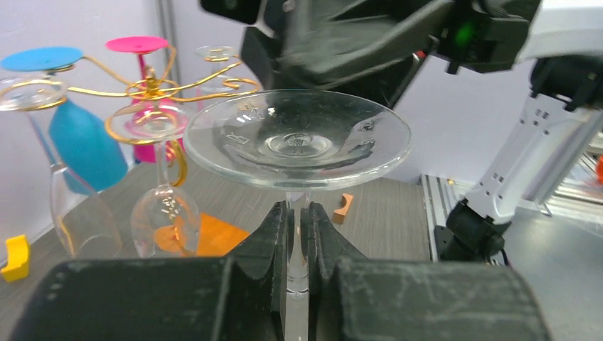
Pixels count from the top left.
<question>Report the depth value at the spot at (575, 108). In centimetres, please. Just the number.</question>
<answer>38.6</answer>
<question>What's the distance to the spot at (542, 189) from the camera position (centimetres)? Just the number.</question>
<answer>76.2</answer>
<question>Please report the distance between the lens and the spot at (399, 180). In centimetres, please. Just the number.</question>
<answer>86.0</answer>
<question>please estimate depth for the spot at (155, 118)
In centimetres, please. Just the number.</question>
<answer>27.0</answer>
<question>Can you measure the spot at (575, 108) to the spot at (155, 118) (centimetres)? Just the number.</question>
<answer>49.3</answer>
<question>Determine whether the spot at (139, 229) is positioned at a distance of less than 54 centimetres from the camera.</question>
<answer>yes</answer>
